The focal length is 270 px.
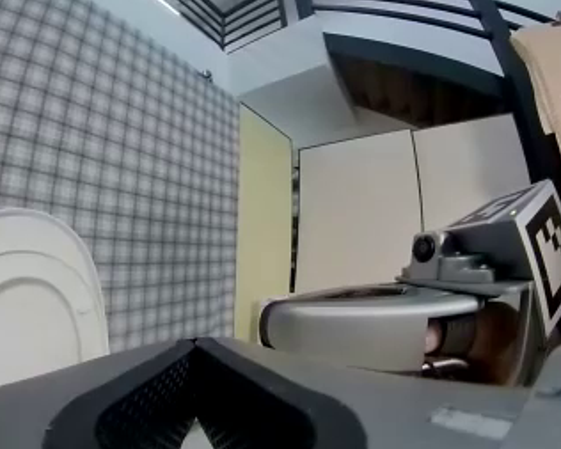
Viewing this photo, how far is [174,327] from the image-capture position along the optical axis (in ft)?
3.236

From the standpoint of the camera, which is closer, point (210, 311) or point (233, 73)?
point (210, 311)

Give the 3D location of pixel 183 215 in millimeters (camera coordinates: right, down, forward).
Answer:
(-383, -32, 1034)

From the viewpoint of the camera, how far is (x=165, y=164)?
3.102 feet

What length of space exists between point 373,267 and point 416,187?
0.598 m

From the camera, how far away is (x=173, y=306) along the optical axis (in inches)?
38.58

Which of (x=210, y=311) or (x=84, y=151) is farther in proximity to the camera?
(x=210, y=311)

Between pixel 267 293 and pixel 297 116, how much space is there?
76.38 inches

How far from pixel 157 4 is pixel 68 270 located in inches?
97.00

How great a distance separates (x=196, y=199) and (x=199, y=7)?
2.748 m

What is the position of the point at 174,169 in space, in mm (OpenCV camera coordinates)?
(-408, -219, 987)

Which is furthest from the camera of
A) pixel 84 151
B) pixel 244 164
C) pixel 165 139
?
pixel 244 164

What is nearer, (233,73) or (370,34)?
(370,34)

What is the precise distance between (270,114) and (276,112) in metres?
0.059

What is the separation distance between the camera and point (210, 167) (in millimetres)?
1200

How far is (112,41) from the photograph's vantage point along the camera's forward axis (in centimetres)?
70.0

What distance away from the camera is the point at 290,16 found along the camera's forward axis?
2507mm

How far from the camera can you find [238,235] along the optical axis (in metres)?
1.396

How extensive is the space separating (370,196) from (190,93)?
139.9 centimetres

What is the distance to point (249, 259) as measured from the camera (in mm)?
1498

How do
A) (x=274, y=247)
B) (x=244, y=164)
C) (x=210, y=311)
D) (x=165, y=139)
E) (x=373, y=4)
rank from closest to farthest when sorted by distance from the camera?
(x=165, y=139) → (x=210, y=311) → (x=244, y=164) → (x=274, y=247) → (x=373, y=4)

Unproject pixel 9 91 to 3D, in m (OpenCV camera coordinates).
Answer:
(-0.680, -0.355, 0.407)

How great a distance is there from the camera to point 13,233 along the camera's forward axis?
32.8cm
